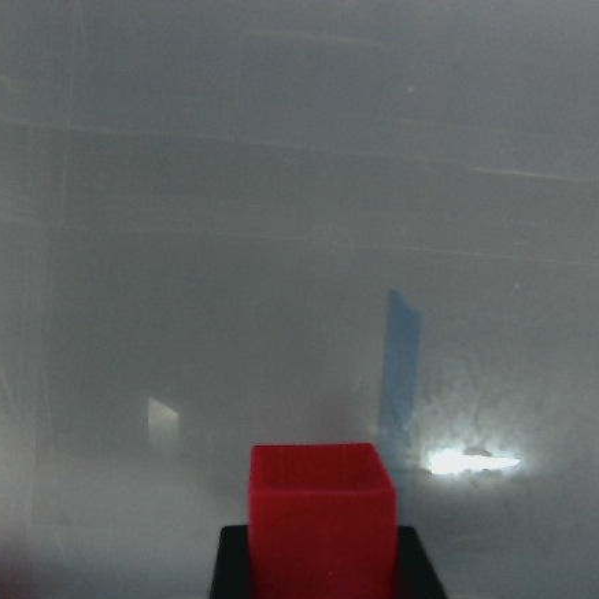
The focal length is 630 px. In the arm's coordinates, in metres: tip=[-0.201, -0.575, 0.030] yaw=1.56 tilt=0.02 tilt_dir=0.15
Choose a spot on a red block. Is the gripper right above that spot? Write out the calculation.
Red block: pixel (321, 533)
Going straight down, the gripper lands at: (324, 559)
Error right in the picture ≈ -0.002 m
Error up in the picture ≈ 0.016 m
Picture right, in the arm's axes = (cos(yaw), sin(yaw)) = (cos(1.56), sin(1.56)) = (0.011, 1.000)
Picture up, in the arm's axes = (-sin(yaw), cos(yaw)) = (-1.000, 0.011)
Move = error right * picture right + error up * picture up = -0.002 * (0.011, 1.000) + 0.016 * (-1.000, 0.011) = (-0.016, -0.002) m
Target = tip + move = (-0.201, -0.575) + (-0.016, -0.002) = (-0.217, -0.577) m
Distance to move = sqrt((-0.016)^2 + (-0.002)^2) = 0.016 m
Lined up (within 0.02 m)? 0.016 < 0.02, so yes
